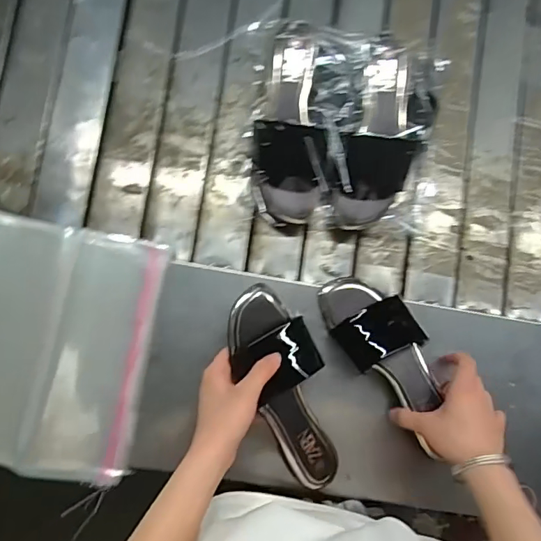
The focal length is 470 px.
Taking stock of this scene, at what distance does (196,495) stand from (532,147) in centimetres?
59.4

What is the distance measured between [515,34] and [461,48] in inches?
3.13

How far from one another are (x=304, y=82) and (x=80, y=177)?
29.0 cm

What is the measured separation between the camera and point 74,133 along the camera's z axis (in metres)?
0.579

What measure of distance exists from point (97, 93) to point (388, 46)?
1.170 ft

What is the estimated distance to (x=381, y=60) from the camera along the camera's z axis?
0.560 m

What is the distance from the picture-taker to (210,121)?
600 mm

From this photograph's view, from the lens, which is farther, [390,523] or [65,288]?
[65,288]

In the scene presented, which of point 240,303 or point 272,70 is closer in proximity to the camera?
point 240,303

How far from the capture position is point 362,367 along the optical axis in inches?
20.50

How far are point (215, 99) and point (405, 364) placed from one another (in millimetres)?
401

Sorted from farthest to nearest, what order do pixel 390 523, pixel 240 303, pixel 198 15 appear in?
pixel 198 15 > pixel 240 303 > pixel 390 523

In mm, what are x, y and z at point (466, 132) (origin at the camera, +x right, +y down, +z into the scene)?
(257, -181, 627)

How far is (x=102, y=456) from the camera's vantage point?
51.1 centimetres

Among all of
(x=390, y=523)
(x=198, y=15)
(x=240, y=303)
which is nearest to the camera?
(x=390, y=523)

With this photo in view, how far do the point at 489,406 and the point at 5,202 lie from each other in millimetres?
594

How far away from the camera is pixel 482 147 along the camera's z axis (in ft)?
2.062

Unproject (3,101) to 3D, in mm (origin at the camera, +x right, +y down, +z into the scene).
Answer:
(-323, -205, 579)

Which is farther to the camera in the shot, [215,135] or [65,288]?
[215,135]

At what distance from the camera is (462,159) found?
0.628 metres

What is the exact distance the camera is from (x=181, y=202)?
583 millimetres

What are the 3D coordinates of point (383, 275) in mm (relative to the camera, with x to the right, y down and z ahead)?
(141, 6, 590)

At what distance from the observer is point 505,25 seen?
0.652 metres
